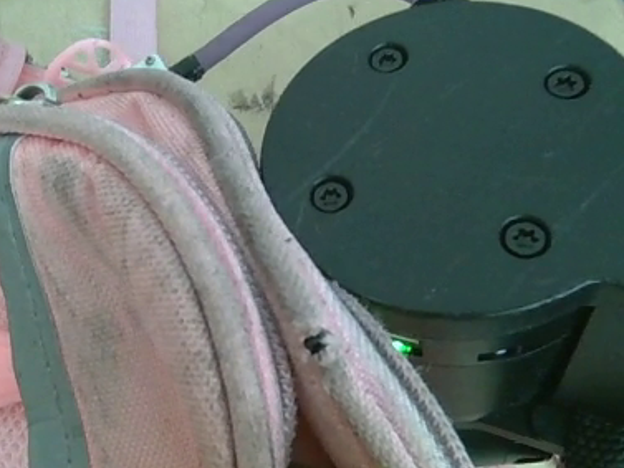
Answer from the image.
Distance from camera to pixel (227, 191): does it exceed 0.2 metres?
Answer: no
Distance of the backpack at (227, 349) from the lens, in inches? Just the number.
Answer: 3.0
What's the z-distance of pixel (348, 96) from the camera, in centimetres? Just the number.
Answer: 10.1
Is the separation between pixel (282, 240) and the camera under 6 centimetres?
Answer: no
